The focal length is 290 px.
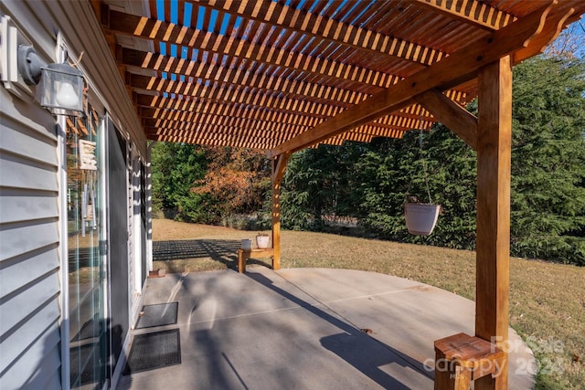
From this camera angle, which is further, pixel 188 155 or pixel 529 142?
pixel 188 155

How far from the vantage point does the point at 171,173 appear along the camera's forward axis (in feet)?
55.3

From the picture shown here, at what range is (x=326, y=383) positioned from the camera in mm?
2252

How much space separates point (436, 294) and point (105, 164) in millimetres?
4414

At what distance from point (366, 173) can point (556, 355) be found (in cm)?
806

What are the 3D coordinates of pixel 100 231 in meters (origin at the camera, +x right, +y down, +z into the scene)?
(-1.22, 0.23, 1.85)

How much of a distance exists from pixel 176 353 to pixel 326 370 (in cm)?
134

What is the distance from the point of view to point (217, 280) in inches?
191

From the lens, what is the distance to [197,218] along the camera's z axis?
1576 centimetres

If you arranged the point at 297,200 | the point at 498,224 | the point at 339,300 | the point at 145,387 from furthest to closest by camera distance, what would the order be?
the point at 297,200, the point at 339,300, the point at 145,387, the point at 498,224

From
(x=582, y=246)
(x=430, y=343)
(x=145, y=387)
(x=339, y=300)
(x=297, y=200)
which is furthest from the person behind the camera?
(x=297, y=200)

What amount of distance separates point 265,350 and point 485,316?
183 centimetres

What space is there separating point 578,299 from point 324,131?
453 centimetres

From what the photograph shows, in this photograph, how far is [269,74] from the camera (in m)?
2.86

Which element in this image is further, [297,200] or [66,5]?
[297,200]

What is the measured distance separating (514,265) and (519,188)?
220cm

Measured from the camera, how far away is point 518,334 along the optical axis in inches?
124

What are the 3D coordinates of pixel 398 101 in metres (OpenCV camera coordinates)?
(0.99, -0.87, 2.71)

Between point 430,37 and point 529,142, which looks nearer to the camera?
point 430,37

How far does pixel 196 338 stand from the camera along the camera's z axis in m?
2.89

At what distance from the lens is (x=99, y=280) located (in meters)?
1.85

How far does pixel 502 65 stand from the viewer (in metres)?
1.75

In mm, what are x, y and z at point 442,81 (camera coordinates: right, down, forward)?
(1123, -846, 2180)
